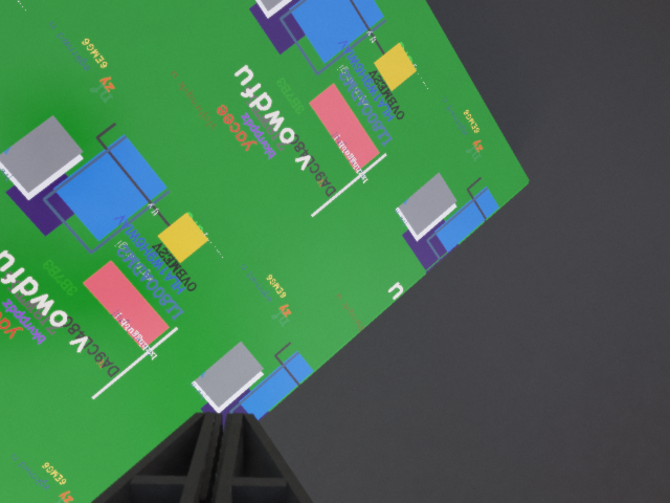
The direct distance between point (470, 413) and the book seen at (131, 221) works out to 0.13m.
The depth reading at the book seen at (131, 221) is 0.16m.
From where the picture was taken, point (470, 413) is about 0.22m away.
